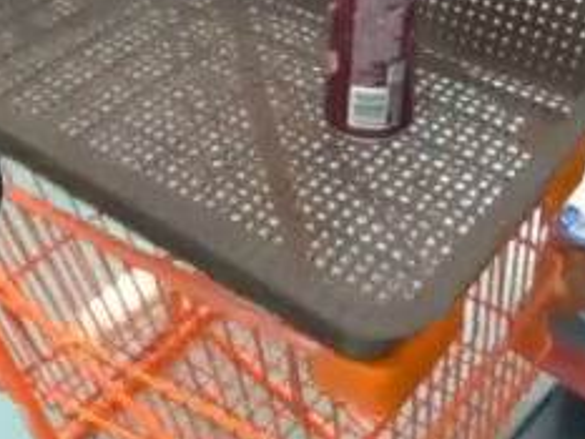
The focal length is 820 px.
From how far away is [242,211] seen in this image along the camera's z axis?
545 mm

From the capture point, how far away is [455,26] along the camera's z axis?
63.4cm

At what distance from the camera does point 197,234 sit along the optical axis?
0.444 meters

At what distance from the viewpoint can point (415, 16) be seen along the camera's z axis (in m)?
0.518

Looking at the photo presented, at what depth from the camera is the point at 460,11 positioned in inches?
24.67
